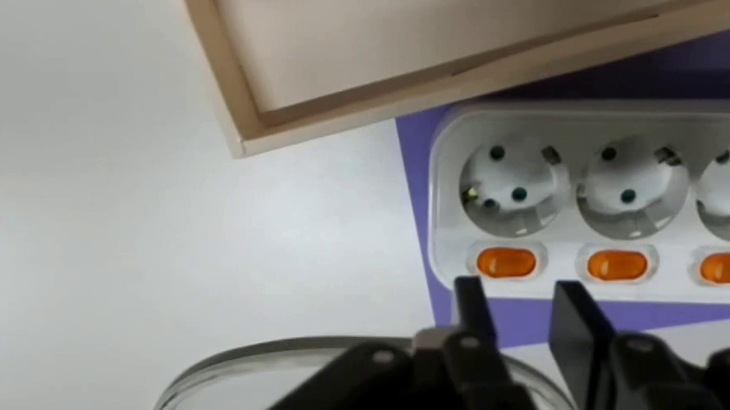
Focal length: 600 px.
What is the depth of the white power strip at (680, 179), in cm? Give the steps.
Physical size ≈ 7.7 cm
Edge pixels: (680, 305), (681, 103)
Apparent size = √((681 - 680)² + (305 - 103)²) = 202 px
Depth = focal length × physical size / apparent size = 600 × 7.7 / 202 = 22.9 cm
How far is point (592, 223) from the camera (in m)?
0.225
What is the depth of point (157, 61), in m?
0.246
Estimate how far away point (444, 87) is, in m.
0.223
